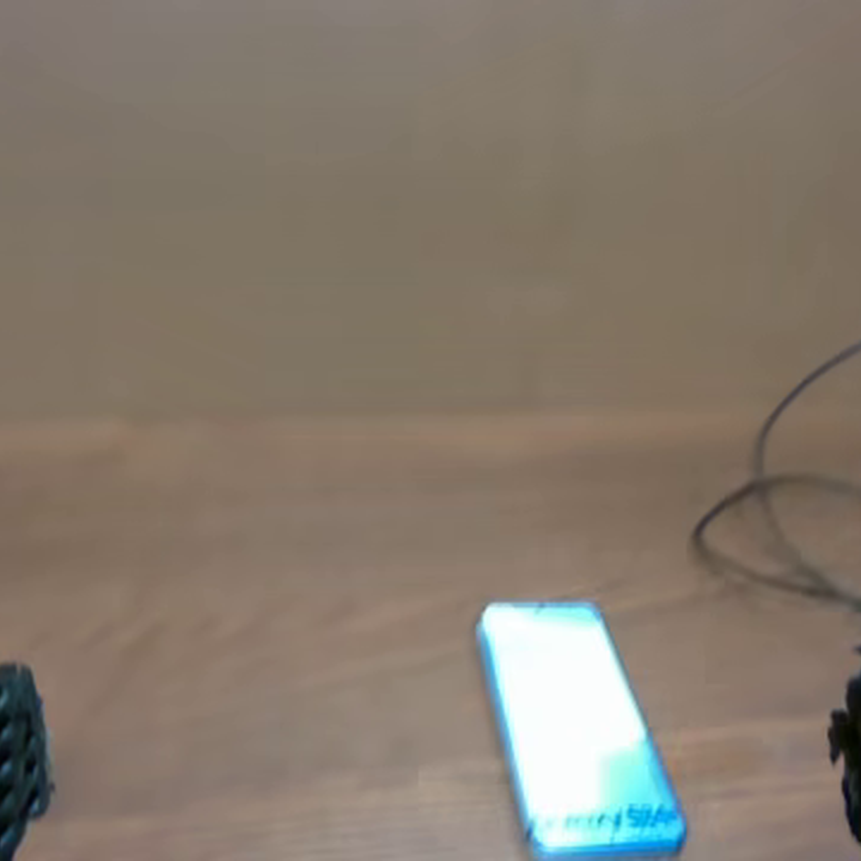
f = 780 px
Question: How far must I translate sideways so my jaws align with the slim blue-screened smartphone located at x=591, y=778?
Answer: right by 83 mm

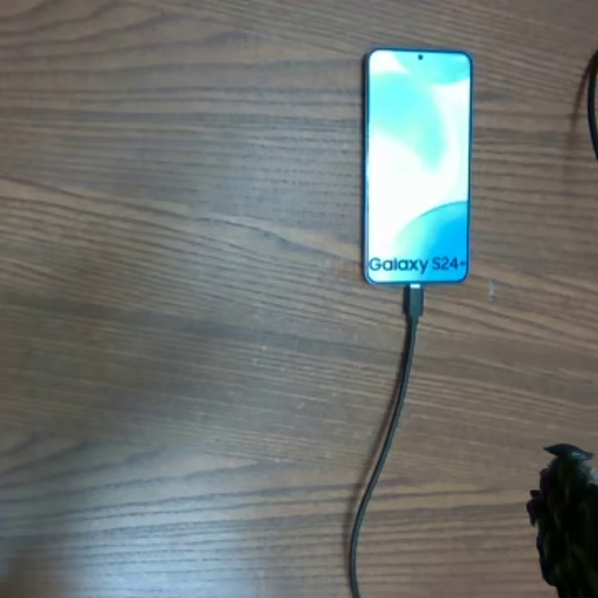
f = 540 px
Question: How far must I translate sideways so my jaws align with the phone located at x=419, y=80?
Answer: right by 117 mm

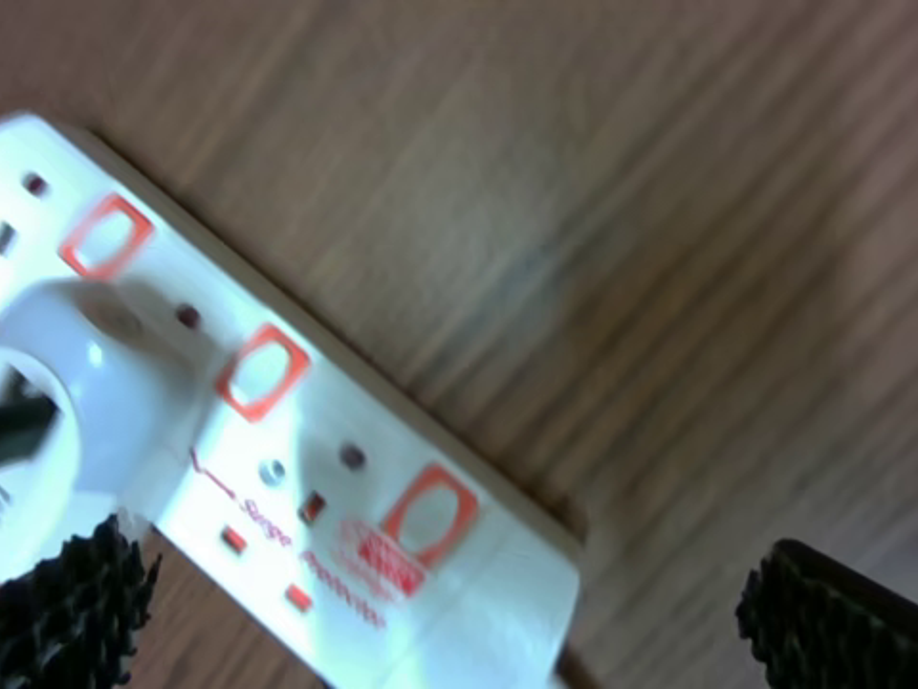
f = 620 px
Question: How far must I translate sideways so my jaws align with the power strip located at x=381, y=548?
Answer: left by 20 mm

